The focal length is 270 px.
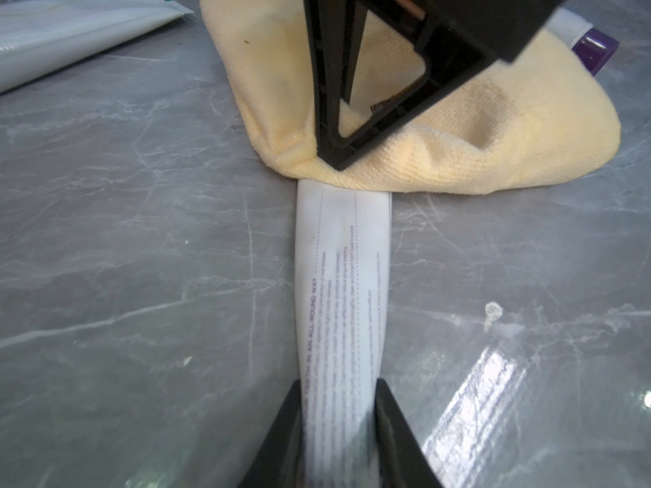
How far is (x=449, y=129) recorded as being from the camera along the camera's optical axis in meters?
0.127

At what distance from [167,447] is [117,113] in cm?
15.4

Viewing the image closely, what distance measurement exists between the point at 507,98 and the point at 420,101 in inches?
2.35

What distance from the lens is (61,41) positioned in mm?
153

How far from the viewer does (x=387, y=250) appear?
0.384ft

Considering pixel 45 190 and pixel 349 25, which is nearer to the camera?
pixel 349 25

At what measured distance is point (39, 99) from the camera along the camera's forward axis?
0.155 m

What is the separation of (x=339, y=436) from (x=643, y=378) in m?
0.134

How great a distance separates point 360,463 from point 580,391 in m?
0.098

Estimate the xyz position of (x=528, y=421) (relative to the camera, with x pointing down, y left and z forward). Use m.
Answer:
(0.064, -0.078, 0.102)

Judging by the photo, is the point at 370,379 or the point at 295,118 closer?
the point at 370,379

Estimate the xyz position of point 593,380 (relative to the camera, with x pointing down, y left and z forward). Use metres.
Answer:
(0.053, -0.112, 0.108)

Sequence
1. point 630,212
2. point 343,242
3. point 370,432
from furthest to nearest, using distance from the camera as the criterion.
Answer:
point 630,212
point 343,242
point 370,432

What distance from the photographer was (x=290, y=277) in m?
0.120

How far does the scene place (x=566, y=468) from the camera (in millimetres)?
96

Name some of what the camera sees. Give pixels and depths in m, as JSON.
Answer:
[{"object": "purple-capped tube", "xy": [592, 46], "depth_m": 0.163}]

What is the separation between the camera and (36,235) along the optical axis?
12.3 cm

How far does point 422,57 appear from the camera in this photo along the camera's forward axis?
0.079 metres
